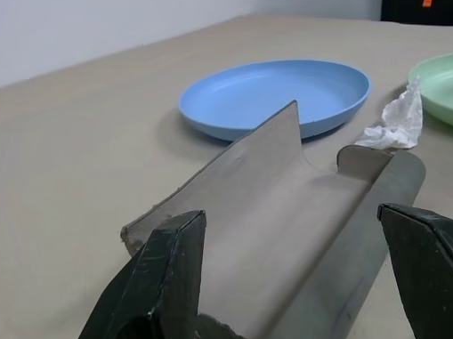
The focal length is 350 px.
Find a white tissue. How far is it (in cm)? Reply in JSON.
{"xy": [398, 129], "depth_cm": 24.4}
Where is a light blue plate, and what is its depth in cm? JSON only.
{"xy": [242, 93], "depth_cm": 37.4}
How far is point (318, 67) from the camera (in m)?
0.397
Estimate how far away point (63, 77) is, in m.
0.521
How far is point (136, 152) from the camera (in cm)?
29.7
